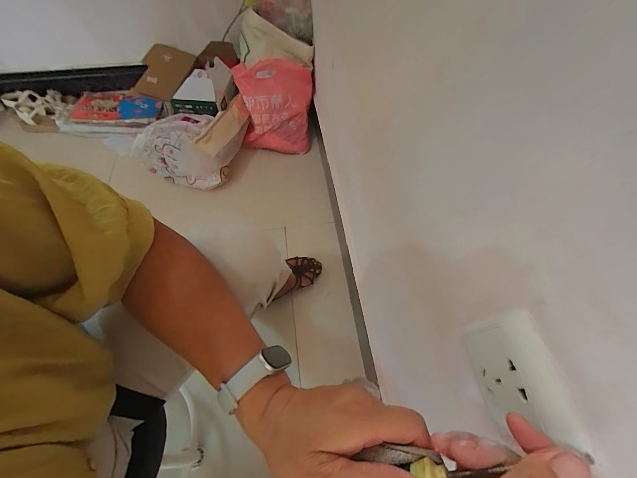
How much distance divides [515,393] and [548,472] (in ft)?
0.152

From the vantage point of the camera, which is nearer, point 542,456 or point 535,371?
point 542,456

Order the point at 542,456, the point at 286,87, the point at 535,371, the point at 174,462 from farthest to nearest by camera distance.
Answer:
the point at 286,87 > the point at 174,462 > the point at 535,371 > the point at 542,456

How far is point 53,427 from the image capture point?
20.0 cm

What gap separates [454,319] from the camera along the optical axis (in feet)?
0.886

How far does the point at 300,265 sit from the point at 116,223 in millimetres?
554

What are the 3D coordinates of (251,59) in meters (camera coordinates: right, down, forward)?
(-0.229, -0.610, 0.975)

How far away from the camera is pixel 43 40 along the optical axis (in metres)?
0.846

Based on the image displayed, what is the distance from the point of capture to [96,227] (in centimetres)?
20.2

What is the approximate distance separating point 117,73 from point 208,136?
460 mm

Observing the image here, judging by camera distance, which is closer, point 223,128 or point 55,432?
point 55,432

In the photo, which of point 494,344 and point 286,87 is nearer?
point 494,344

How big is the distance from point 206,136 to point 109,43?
1.397 ft

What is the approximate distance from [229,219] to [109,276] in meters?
0.699

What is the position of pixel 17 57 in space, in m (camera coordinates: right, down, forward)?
(-0.928, -0.561, 0.885)

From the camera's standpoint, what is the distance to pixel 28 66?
0.914 meters

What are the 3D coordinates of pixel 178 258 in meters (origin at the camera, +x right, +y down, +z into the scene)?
(-0.125, 0.018, 0.257)

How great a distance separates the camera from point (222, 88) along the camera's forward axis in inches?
38.90

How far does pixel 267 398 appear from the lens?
22.0 cm

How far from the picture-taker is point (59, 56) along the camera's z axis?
0.891 meters

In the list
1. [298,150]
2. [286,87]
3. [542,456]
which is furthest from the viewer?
[298,150]

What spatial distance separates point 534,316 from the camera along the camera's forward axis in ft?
0.577

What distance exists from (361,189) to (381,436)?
0.647 m
